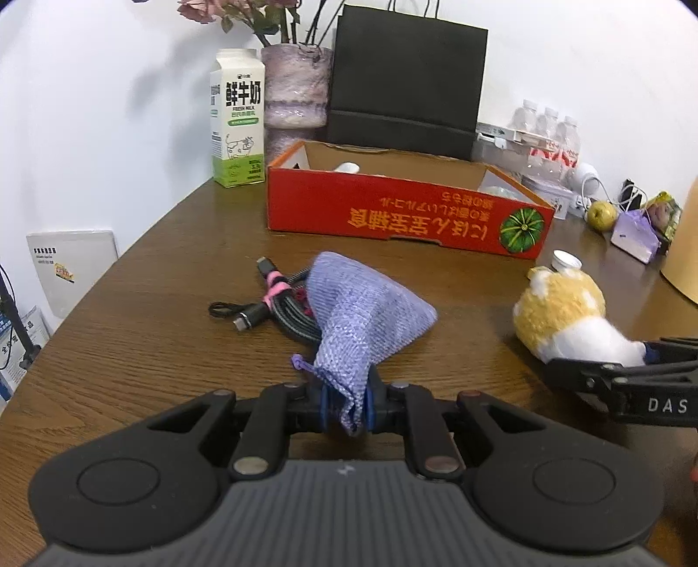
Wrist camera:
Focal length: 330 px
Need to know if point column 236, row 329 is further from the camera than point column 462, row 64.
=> no
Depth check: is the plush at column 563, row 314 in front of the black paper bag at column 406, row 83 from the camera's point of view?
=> yes
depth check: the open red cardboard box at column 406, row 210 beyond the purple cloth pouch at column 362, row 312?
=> yes
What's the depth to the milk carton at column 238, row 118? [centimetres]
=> 42.9 centimeters
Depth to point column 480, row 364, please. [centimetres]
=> 20.1 centimeters
